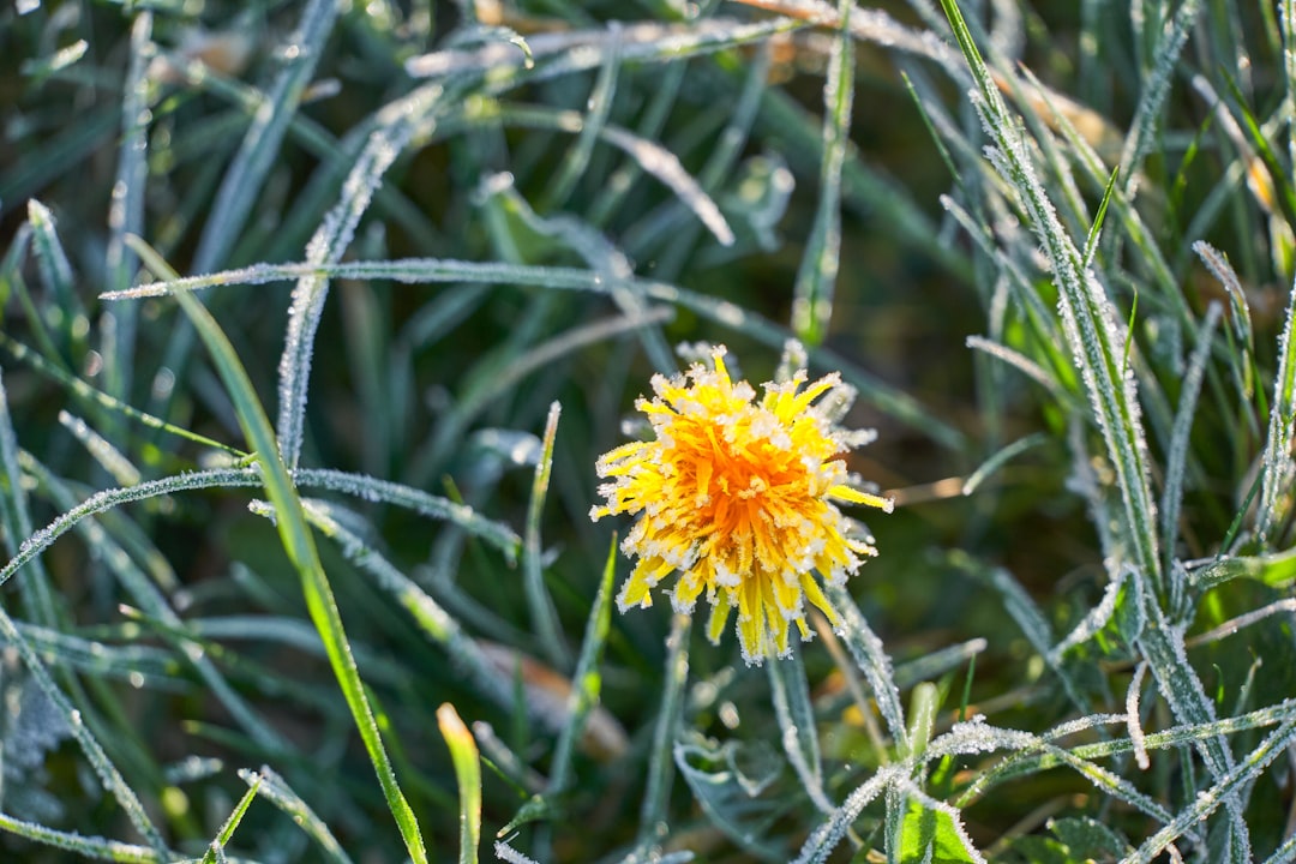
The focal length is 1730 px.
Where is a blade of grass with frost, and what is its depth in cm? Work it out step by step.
Position in the image: (581, 283)
Edge pixels: (108, 297), (963, 439)
Size in the image = √((963 − 108)² + (439 − 297)²) = 867 px
True size ≈ 9.8 cm
Depth = focal length × true size ÷ size in the image = 1730 × 9.8 ÷ 867 = 19.6 cm
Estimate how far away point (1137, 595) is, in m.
0.173
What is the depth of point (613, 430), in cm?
25.2
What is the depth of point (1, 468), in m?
0.194
